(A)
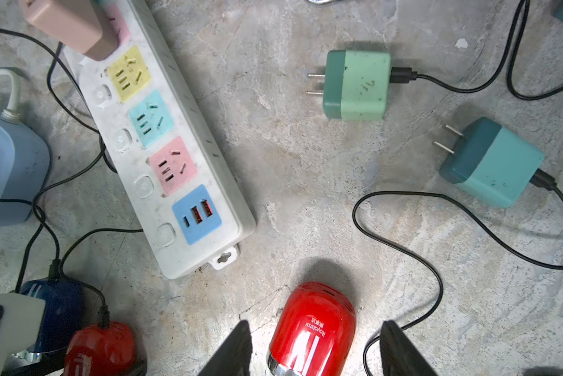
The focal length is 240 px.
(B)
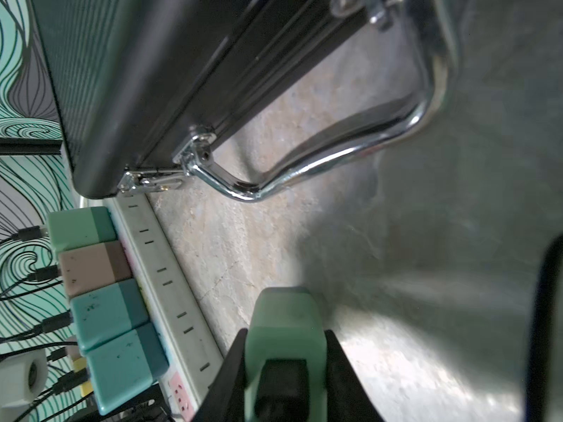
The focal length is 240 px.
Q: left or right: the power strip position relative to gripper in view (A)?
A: left
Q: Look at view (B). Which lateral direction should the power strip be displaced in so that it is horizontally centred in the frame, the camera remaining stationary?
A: right
